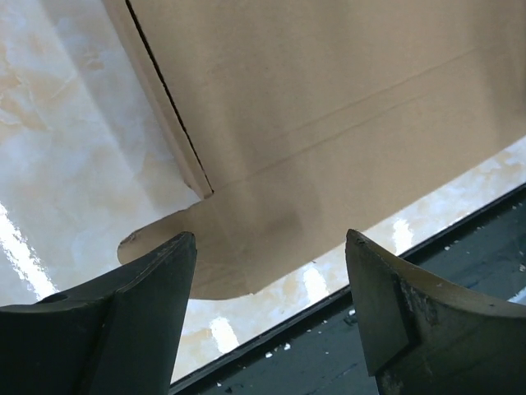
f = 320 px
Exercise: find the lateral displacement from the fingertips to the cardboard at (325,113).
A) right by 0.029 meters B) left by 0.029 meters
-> A
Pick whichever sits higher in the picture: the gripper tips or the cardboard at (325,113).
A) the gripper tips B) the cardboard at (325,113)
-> B
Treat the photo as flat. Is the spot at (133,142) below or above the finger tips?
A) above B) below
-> A
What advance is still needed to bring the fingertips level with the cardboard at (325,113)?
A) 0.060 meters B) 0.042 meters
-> A
